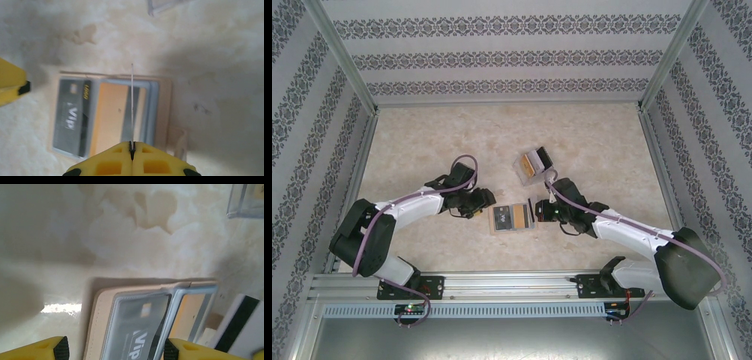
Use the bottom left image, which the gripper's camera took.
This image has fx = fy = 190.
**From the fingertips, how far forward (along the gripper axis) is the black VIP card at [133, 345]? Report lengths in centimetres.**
4.1

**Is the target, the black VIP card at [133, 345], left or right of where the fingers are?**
right

